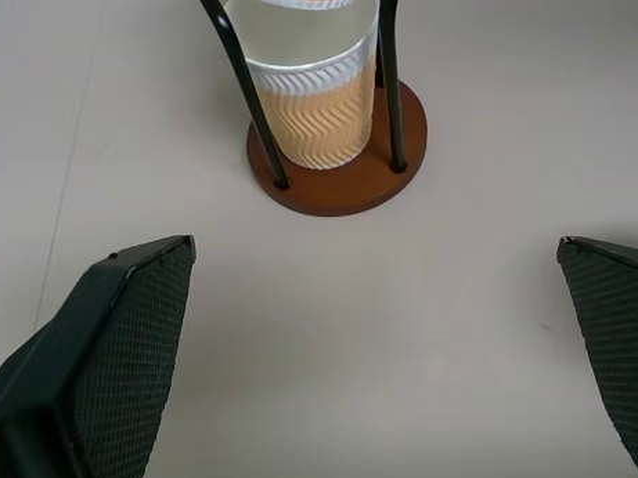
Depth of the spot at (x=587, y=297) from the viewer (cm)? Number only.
9.5
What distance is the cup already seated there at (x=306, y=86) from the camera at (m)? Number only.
0.226
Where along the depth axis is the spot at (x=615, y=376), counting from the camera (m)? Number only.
0.087
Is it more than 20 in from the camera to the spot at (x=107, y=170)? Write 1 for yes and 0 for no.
0
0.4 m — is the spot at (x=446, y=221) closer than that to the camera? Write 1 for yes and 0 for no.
1
